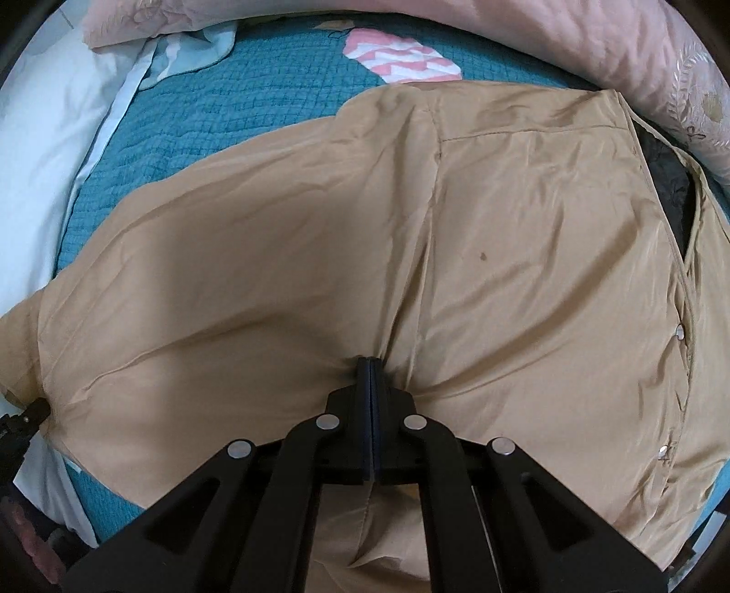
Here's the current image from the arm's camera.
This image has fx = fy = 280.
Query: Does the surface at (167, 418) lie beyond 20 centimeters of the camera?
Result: no
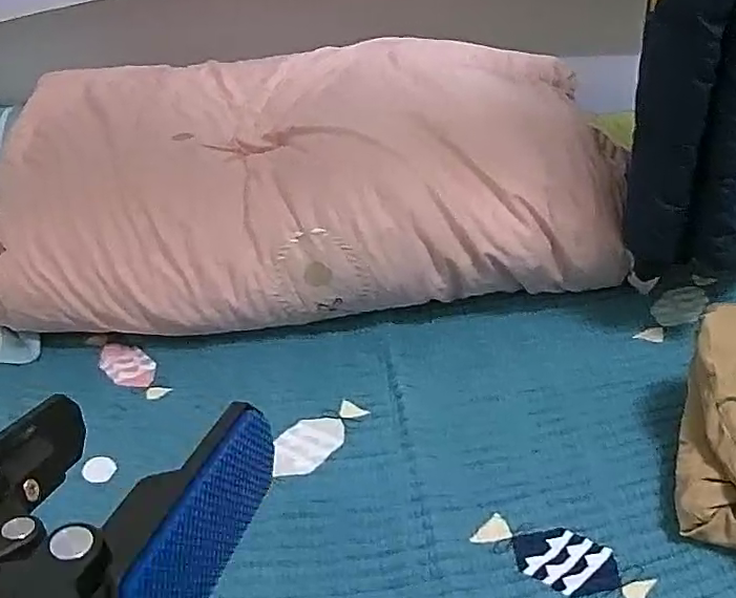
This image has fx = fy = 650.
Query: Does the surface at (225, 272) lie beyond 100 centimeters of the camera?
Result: no
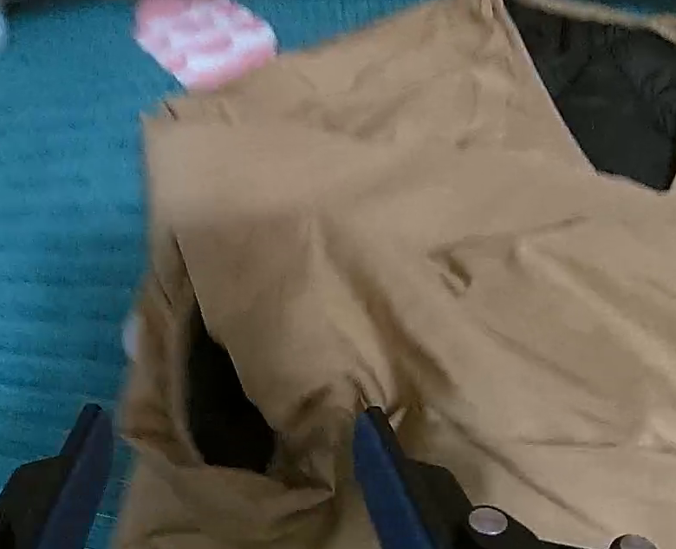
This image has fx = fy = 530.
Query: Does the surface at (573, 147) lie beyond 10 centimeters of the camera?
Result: yes
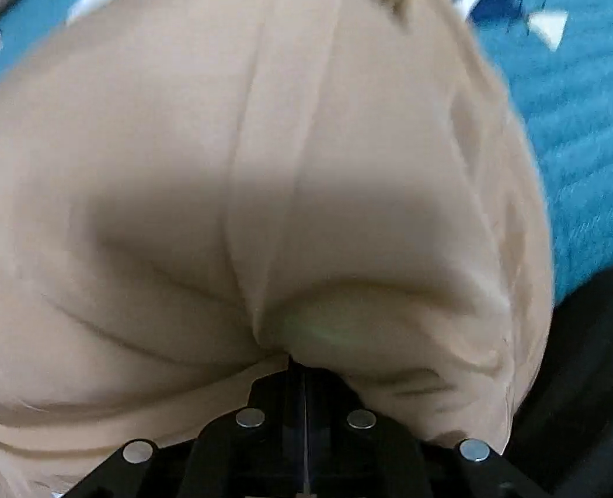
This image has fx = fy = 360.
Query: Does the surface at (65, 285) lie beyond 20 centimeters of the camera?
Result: no
